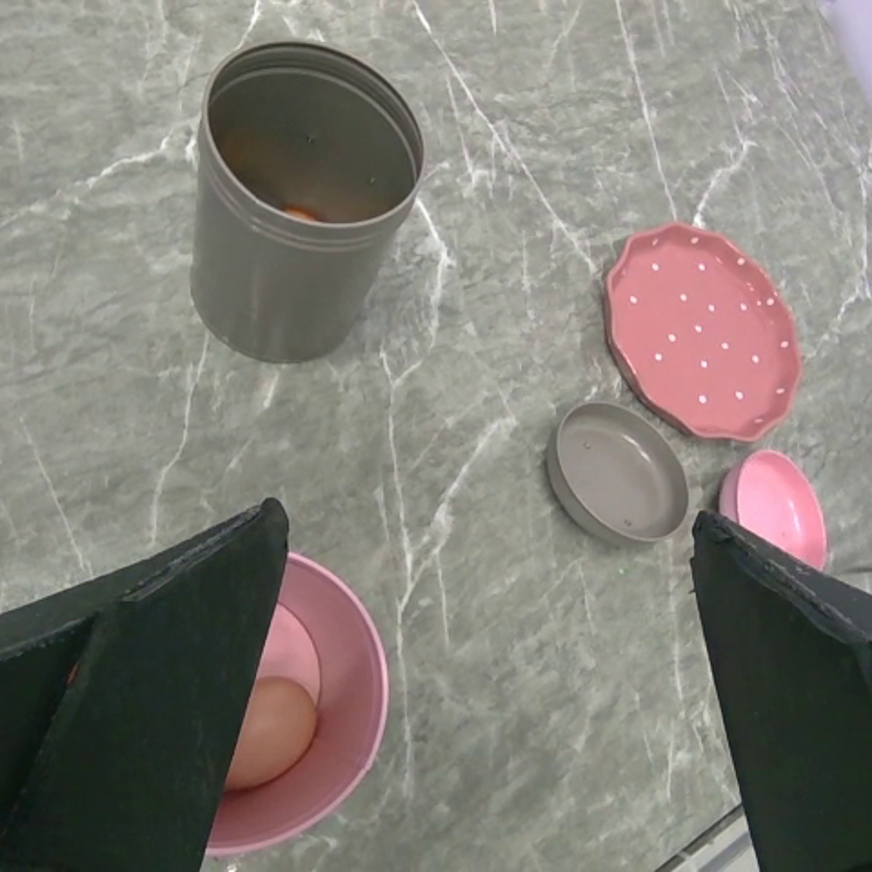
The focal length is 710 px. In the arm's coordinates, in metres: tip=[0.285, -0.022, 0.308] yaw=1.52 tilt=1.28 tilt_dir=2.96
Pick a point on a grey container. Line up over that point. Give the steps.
Grey container: at (306, 131)
Spot straight below the gripper: (345, 612)
Error right in the image ≈ -0.042 m
Error up in the image ≈ 0.265 m
Image right, in the arm's axes = (cos(yaw), sin(yaw)) = (cos(1.52), sin(1.52)) = (0.051, 0.999)
Image up, in the arm's axes = (-sin(yaw), cos(yaw)) = (-0.999, 0.051)
Move = error right * image right + error up * image up = -0.042 * (0.051, 0.999) + 0.265 * (-0.999, 0.051) = (-0.267, -0.028) m
New position = tip + move = (0.285, -0.022) + (-0.267, -0.028) = (0.018, -0.050) m
Length of the move = sqrt((-0.267)^2 + (-0.028)^2) = 0.268 m
Lined up before the move (within 0.02 m)? 0.268 >= 0.02, so no
